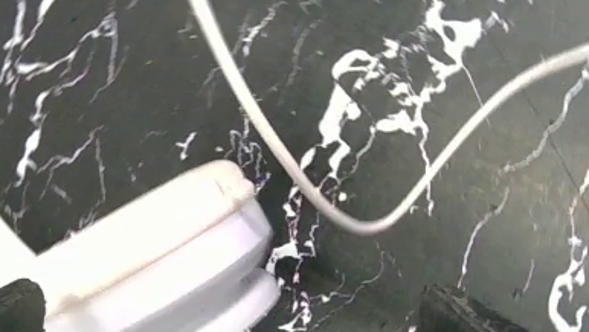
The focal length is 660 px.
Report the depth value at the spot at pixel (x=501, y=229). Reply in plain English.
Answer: Maybe 12.2 in.
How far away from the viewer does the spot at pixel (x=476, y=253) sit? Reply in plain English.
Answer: That's 12.3 in.
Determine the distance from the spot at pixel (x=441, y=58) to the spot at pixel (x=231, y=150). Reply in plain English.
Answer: 4.6 in
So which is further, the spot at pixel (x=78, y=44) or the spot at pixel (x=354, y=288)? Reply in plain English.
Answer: The spot at pixel (x=78, y=44), by depth.
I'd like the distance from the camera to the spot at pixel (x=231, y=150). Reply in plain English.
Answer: It's 13.9 in away.
